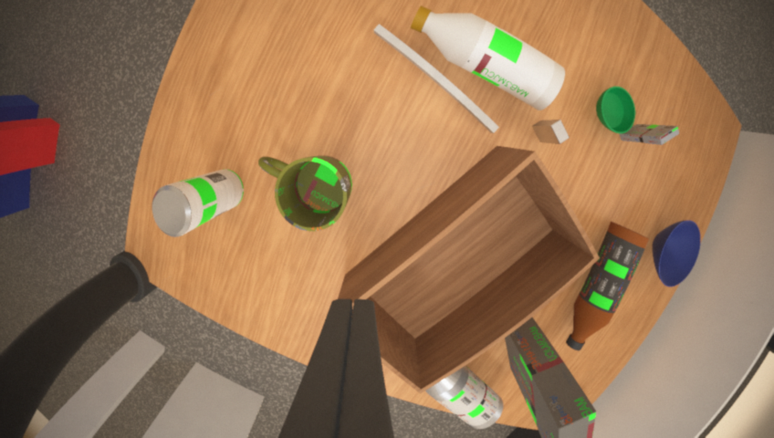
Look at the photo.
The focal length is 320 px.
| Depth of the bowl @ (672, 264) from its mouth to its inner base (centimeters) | 5 |
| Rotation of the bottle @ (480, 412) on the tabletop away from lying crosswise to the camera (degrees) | 48 |
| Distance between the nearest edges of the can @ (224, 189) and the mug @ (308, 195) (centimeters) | 5 |
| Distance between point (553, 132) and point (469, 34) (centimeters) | 14 |
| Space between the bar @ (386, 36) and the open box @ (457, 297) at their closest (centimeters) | 2 |
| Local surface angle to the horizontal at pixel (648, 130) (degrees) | 90 |
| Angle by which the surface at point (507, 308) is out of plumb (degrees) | 0 |
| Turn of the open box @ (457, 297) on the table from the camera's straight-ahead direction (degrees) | 47 |
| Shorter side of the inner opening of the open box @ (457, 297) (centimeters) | 14 |
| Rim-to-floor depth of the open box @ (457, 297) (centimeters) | 11 |
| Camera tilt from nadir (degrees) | 15 |
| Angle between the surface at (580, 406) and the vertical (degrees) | 0 |
